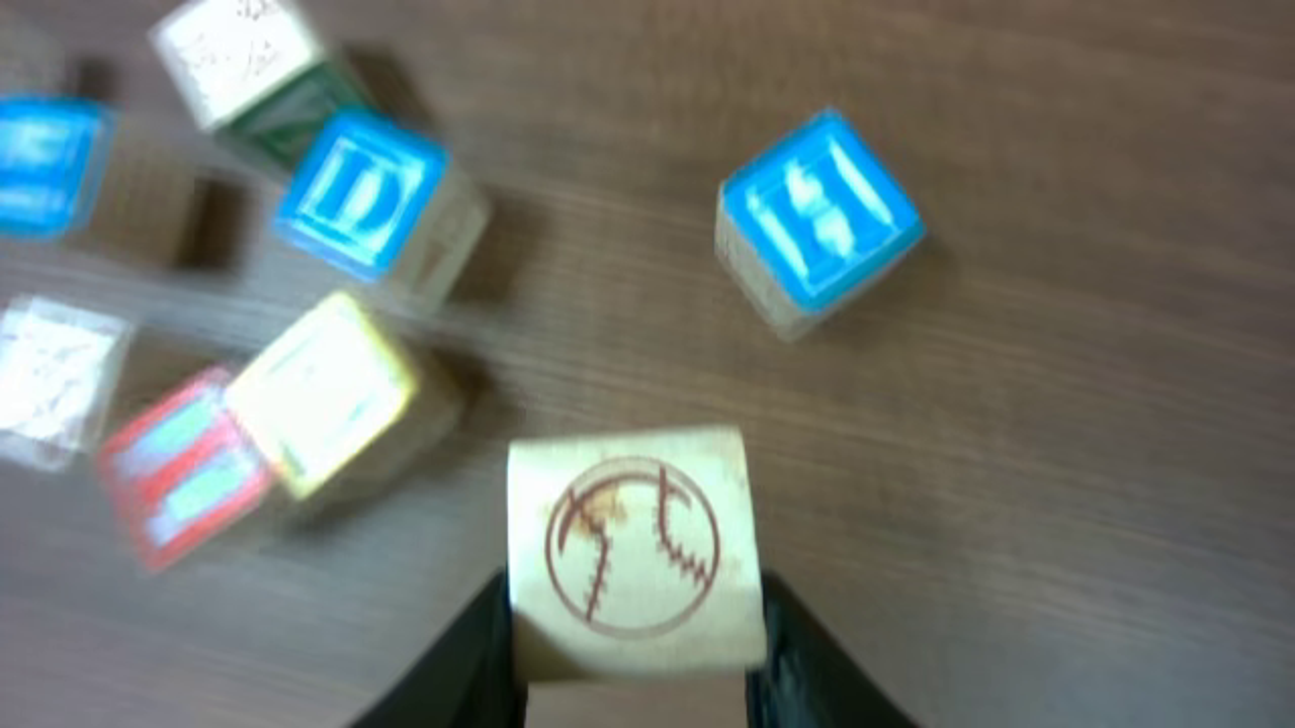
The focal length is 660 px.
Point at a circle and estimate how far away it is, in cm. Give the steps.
Pixel: (644, 482)
Edges: (633, 458), (633, 638)
Size in pixels = 638 − 458 = 180 px
Real size ≈ 2.2 cm
Depth = focal length × real size / size in pixels = 660 × 2.2 / 180 = 8.1 cm
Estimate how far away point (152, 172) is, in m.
0.162
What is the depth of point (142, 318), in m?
0.174
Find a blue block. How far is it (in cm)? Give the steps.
Pixel: (367, 180)
Edges: (325, 257), (394, 127)
Size in pixels = √((394 − 325)² + (257 − 127)²) = 147 px
Real size ≈ 3.2 cm
Depth = focal length × real size / size in pixels = 660 × 3.2 / 147 = 14.4 cm
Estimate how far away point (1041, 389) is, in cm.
15.2
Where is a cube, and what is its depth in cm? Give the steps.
Pixel: (820, 225)
Edges: (759, 156), (861, 292)
Size in pixels = √((861 − 759)² + (292 − 156)²) = 170 px
Real size ≈ 3.5 cm
Depth = focal length × real size / size in pixels = 660 × 3.5 / 170 = 13.6 cm
